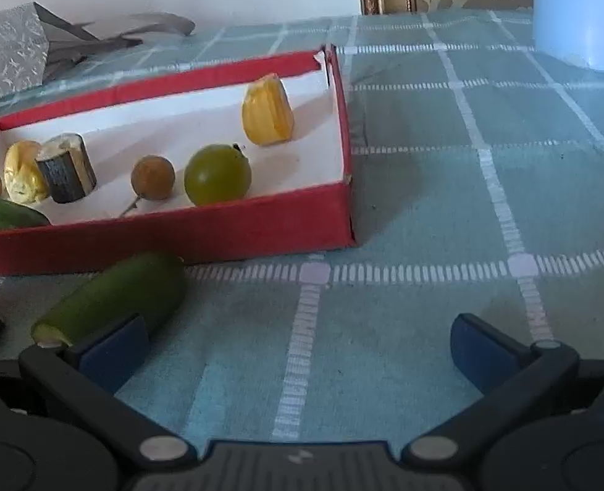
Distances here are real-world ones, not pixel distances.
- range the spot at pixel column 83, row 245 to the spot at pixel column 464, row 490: 7.8 inches
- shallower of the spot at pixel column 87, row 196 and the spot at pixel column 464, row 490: the spot at pixel column 464, row 490
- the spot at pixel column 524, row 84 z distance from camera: 13.1 inches
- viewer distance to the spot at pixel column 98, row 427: 2.5 inches
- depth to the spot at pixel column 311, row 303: 7.4 inches
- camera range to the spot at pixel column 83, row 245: 8.0 inches
